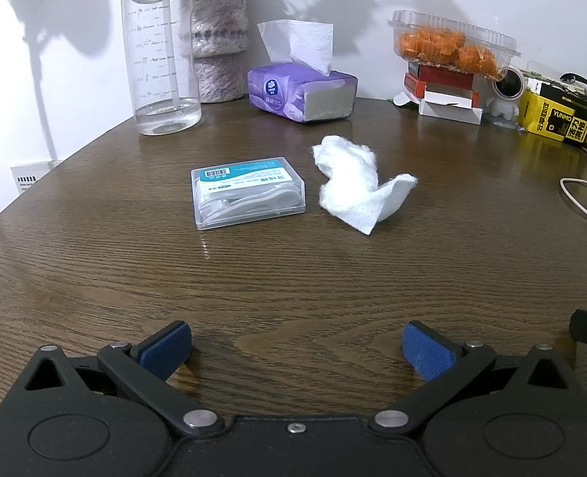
(1) From the camera's point of view, which is nearer: the surface at (364, 22) or the surface at (188, 109)?
Solution: the surface at (188, 109)
(2) Which has the lower depth value, the surface at (506, 229) or the surface at (519, 42)?
Solution: the surface at (506, 229)
(3) Looking at this photo, what's the depth of the surface at (238, 333) in centimetres? Round it.
Solution: 16 cm
(4) In the actual world, the surface at (164, 122) is how far from the surface at (519, 42) in centimetres? Round it.
Solution: 69 cm
